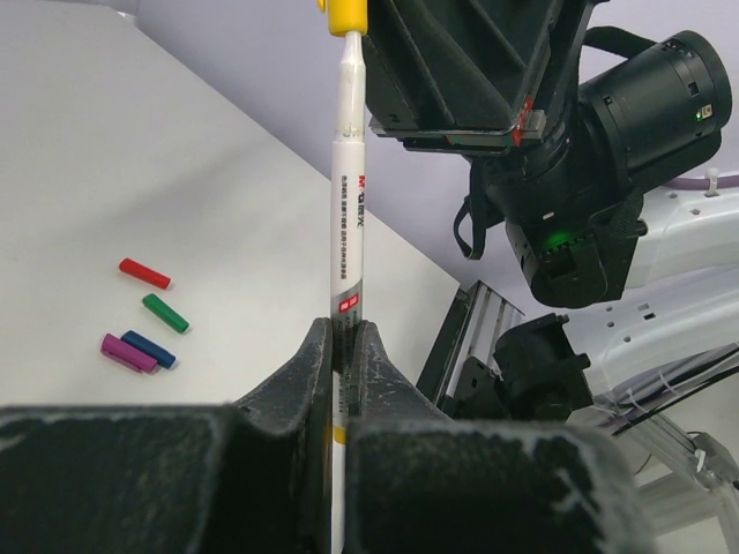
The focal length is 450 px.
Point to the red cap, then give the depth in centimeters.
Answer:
[144,274], 39.2 centimeters

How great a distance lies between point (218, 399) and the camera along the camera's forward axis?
1.177ft

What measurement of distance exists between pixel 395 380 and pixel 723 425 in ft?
3.055

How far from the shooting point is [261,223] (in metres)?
0.540

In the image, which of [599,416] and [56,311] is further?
[599,416]

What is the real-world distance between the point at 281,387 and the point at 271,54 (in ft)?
2.325

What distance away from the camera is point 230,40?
69.9cm

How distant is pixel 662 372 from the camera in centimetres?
65.1

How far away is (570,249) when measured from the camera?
273 mm

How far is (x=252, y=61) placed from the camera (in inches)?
27.57

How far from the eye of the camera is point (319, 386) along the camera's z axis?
3.62 inches

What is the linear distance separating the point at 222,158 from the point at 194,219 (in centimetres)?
13.9

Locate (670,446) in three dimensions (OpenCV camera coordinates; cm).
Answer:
(48.8, 26.8, 72.1)

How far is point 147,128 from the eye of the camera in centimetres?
54.6

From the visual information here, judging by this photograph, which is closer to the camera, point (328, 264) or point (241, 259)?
point (241, 259)

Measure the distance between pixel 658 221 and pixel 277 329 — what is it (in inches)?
12.83

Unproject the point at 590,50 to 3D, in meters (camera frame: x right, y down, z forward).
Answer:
(0.271, -0.280, 0.545)

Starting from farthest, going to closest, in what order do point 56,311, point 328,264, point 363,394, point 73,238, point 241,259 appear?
1. point 328,264
2. point 241,259
3. point 73,238
4. point 56,311
5. point 363,394
